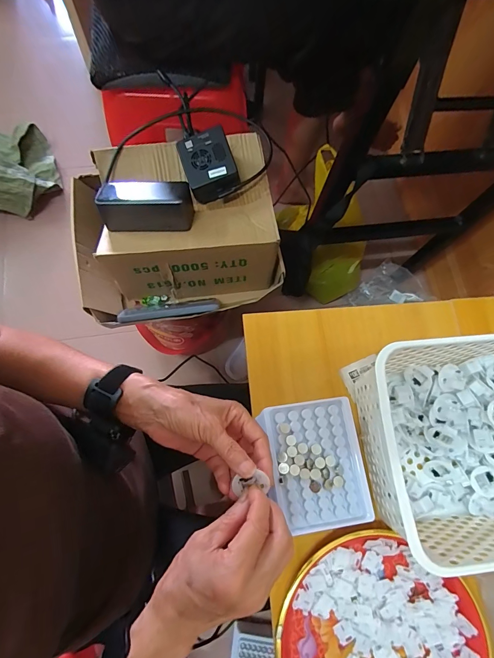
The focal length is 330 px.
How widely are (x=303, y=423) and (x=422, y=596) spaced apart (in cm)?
23.7

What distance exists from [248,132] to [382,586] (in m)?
0.644

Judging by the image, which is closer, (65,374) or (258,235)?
(65,374)

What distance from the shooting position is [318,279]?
0.922 m

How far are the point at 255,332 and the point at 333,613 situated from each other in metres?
0.332

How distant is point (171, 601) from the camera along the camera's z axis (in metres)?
0.220

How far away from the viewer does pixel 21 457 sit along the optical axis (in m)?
0.221

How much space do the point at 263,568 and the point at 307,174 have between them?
0.973 meters

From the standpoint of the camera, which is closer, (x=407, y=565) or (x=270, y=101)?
(x=407, y=565)

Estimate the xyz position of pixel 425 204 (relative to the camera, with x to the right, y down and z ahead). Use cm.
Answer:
(58.1, -40.1, 110.9)

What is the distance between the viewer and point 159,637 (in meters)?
0.220

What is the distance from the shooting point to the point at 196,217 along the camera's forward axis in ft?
1.698

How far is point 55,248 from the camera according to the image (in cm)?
103.5

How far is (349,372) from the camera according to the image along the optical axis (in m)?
0.431

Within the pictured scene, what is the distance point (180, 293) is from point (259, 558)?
0.457 metres

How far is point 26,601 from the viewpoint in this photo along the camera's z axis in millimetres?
198

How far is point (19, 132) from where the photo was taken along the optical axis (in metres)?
1.031

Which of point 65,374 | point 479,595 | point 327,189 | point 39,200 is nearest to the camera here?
point 65,374

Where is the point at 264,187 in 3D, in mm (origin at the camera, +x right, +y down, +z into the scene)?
(25, -211, 516)

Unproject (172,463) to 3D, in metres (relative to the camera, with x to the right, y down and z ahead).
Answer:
(-0.120, 0.219, 0.515)

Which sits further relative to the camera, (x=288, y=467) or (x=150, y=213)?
(x=150, y=213)

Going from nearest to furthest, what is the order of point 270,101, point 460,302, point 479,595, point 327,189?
1. point 479,595
2. point 460,302
3. point 327,189
4. point 270,101

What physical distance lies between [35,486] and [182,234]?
0.370 metres
